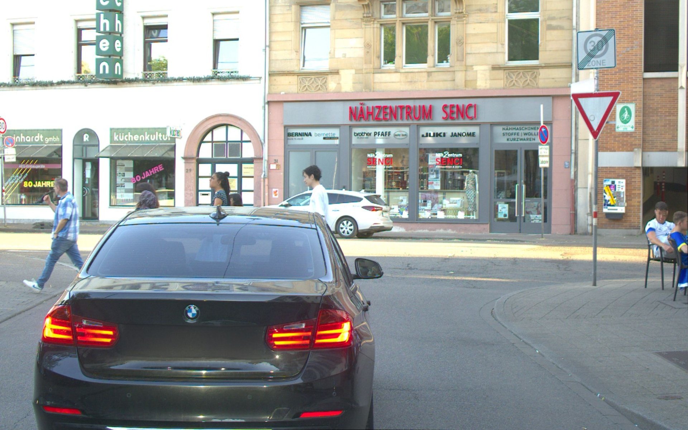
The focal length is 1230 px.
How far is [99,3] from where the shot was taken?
45.1 m

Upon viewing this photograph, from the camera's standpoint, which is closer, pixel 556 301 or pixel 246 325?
pixel 246 325

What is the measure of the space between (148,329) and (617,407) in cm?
455

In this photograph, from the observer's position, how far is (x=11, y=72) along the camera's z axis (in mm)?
46620

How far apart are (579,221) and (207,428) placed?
112 ft

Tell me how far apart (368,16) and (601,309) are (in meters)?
27.2

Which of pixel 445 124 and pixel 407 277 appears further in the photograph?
pixel 445 124

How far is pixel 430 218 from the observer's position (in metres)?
40.6

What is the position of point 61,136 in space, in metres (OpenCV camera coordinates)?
(-10.49, -2.75, 45.89)

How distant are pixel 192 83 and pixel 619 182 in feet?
50.8

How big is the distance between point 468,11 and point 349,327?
1368 inches

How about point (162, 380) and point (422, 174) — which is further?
point (422, 174)

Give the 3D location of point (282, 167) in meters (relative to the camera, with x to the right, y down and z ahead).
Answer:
(-2.05, -1.47, 42.51)

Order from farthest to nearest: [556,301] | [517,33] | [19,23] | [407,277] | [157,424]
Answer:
[19,23], [517,33], [407,277], [556,301], [157,424]

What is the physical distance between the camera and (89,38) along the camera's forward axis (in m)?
45.5

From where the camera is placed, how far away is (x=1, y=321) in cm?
1443

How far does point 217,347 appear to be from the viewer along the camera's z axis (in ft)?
19.1

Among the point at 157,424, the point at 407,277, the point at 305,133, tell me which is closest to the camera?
the point at 157,424

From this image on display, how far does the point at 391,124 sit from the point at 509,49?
4.64m

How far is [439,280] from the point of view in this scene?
67.1ft

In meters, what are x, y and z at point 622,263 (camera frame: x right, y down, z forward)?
(5.52, 1.04, 24.14)

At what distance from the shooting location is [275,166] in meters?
42.4

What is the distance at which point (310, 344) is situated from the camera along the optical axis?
5899 mm
